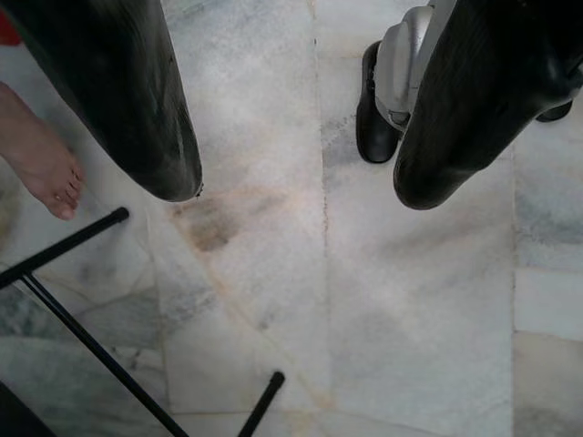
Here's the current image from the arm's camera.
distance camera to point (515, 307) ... 26.0 in
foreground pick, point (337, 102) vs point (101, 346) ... Point (337, 102)
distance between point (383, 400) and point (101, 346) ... 22.5 in
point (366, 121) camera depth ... 23.1 in
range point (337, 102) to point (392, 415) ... 22.7 in
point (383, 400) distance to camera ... 26.9 in
